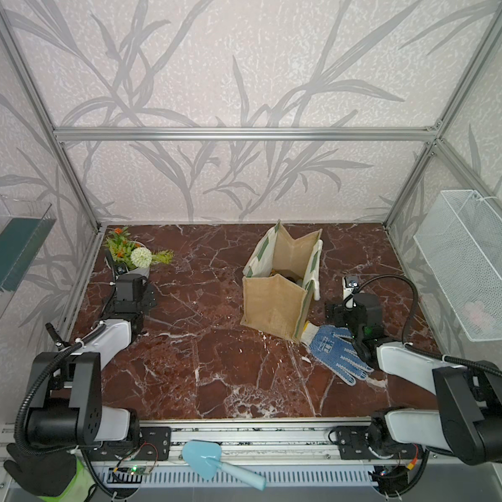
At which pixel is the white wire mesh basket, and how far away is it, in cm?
(479, 285), 80.7 cm
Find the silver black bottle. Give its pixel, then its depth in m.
(59, 343), 0.745 m
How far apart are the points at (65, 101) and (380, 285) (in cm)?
114.6
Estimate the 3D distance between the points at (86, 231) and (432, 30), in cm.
126.3
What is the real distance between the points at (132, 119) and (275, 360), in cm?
84.0
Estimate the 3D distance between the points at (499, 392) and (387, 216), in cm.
90.0
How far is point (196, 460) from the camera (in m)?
0.723
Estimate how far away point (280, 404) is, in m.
0.810
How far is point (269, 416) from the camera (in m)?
0.796
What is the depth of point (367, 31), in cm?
77.7
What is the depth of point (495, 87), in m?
0.784
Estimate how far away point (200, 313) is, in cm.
98.2
